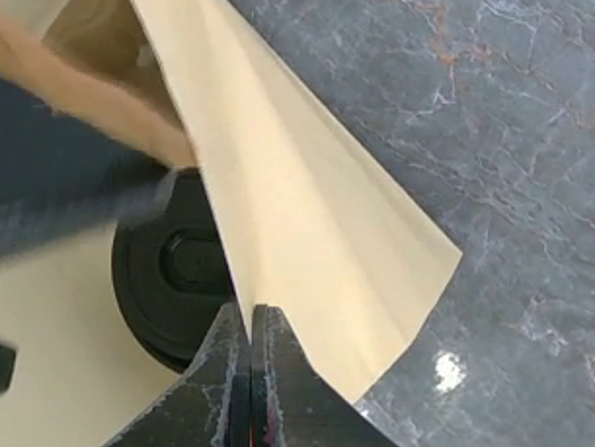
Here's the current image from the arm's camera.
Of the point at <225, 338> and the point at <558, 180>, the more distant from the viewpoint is the point at <558, 180>.
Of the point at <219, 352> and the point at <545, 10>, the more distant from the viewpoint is the point at <545, 10>.
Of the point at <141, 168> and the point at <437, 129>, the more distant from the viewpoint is the point at <437, 129>.
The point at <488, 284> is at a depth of 0.384 m.
